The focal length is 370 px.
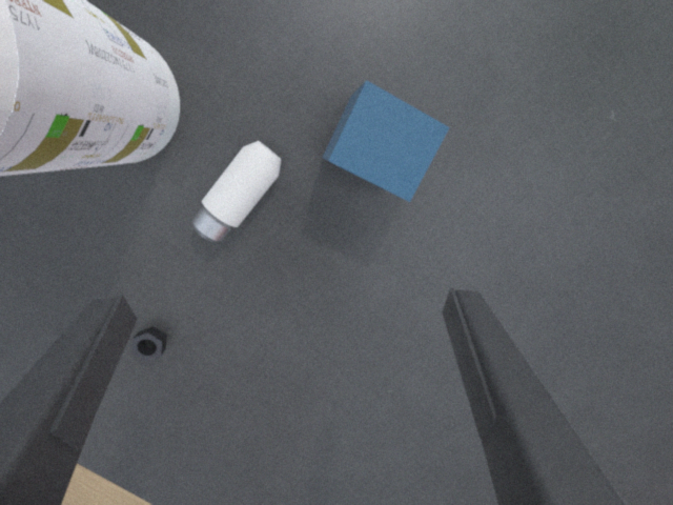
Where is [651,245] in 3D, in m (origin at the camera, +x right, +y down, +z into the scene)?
(0.199, -0.004, 0.232)

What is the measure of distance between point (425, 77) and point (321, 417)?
8.45 inches

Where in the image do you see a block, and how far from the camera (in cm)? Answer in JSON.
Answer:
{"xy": [385, 140], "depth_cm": 15.4}

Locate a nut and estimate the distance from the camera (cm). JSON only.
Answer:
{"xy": [146, 350], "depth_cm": 21.4}

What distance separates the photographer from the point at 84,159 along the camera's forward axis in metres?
0.128

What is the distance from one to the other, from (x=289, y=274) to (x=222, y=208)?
0.056m

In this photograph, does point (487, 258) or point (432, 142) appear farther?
point (487, 258)

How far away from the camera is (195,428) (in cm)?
23.6

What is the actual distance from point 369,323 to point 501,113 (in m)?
0.141

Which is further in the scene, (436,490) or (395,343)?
(436,490)

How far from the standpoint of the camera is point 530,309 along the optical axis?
236mm

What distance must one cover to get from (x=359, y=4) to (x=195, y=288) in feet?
0.565

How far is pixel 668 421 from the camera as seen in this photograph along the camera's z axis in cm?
27.4

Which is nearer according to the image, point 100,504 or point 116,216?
point 116,216

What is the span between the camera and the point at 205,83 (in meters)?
0.182

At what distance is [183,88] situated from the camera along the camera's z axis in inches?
7.16

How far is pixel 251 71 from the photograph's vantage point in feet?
0.599

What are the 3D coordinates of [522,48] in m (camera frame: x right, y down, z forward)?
(0.097, -0.106, 0.192)

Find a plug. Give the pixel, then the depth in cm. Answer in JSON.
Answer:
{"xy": [237, 192], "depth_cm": 17.7}

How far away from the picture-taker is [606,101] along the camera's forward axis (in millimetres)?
204
